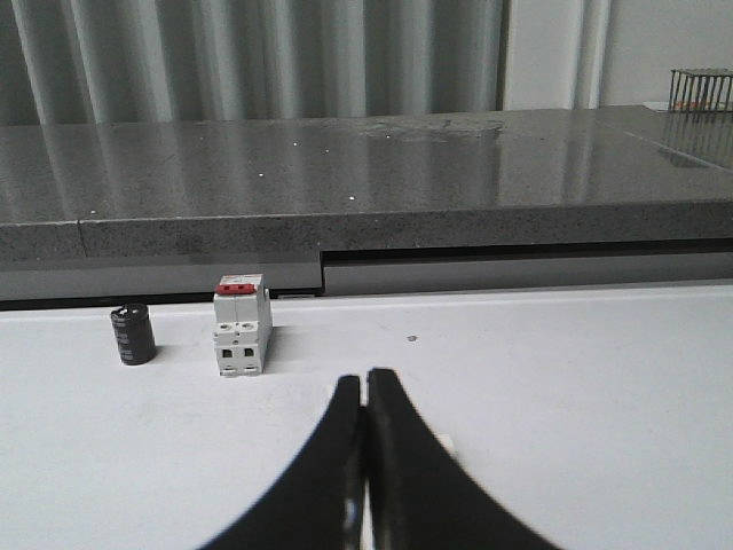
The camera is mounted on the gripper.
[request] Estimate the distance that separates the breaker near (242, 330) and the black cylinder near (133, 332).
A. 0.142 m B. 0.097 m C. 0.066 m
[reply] B
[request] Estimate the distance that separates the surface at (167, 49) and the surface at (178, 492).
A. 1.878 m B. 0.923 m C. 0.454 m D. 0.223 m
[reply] B
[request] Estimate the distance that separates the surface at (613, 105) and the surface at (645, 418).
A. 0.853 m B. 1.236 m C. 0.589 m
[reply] A
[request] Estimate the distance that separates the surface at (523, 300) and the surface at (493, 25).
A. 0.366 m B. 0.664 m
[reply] B
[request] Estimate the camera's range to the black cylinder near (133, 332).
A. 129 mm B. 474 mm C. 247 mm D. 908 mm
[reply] B
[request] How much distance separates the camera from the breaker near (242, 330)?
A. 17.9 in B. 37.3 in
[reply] A
